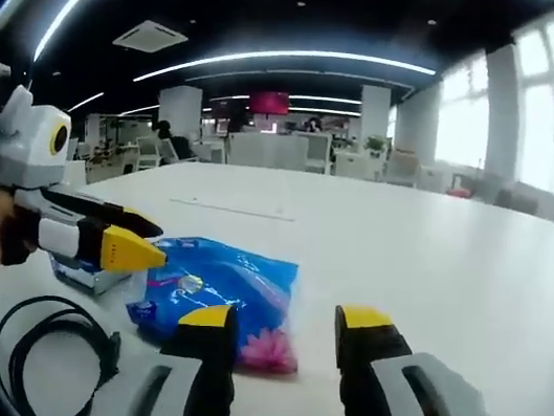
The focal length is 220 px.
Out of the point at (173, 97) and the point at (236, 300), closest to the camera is the point at (236, 300).
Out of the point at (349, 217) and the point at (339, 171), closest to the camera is the point at (349, 217).
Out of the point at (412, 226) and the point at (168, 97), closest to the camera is the point at (412, 226).
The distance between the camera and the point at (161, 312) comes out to 5.2 inches.
